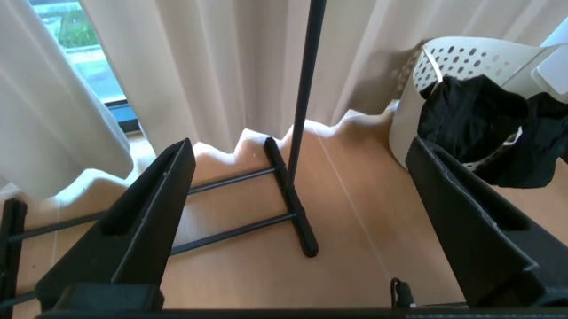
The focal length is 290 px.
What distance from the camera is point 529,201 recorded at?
948 mm

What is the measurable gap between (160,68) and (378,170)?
72.3 centimetres

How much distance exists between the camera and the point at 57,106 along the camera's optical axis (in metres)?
0.647

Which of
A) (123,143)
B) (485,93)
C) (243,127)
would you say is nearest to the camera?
(485,93)

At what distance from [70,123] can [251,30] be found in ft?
1.594

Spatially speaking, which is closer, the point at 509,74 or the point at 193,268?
the point at 193,268

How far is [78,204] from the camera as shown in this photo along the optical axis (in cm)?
84.4

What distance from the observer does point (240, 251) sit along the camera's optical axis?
0.797m

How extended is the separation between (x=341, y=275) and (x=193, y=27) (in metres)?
0.694

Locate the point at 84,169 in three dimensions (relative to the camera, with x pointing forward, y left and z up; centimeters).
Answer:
(85.7, 58.4, -3.1)

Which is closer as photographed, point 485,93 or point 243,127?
point 485,93

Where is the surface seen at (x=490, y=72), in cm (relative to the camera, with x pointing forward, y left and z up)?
(93.3, -67.1, 28.1)

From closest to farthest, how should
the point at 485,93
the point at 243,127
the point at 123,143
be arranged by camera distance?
the point at 485,93
the point at 123,143
the point at 243,127

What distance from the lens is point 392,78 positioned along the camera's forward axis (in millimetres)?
937

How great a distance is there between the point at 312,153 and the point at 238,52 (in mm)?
426

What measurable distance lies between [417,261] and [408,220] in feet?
0.407

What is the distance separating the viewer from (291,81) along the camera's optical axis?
81.3 centimetres

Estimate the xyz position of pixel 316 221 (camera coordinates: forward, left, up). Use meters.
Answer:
(0.859, -0.101, -0.185)

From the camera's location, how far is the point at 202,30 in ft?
1.895

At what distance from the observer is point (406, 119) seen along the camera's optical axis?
0.890 m

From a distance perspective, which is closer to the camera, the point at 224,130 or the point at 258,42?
the point at 258,42

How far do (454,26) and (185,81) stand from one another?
2.569 ft

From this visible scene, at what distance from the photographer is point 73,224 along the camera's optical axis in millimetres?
801
